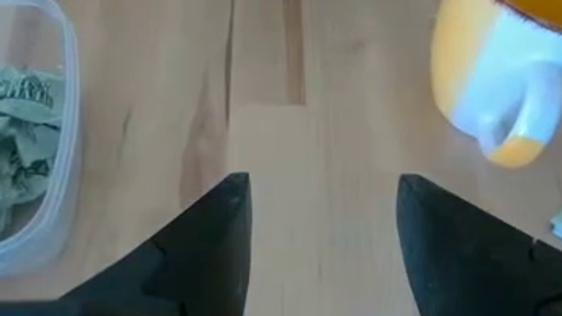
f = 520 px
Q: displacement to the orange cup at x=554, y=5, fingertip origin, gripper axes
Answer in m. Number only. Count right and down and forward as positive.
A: [0.133, -0.014, 0.173]
